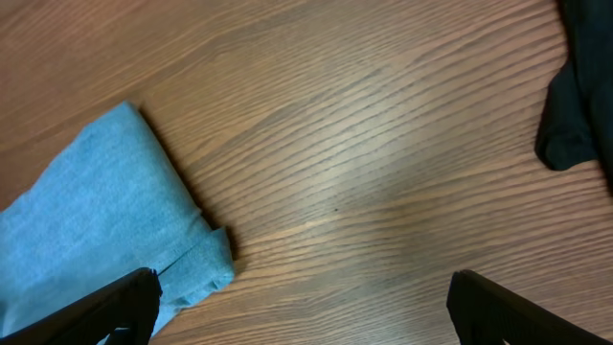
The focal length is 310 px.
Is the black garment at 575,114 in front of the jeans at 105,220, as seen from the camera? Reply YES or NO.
YES
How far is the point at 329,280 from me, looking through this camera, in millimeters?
About 313 mm from the camera.
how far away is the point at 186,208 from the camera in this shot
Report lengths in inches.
About 12.2 in from the camera.
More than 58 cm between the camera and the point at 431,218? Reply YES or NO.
NO
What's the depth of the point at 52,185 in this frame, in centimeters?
Around 32.6 cm.
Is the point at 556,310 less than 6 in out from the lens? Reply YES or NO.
NO
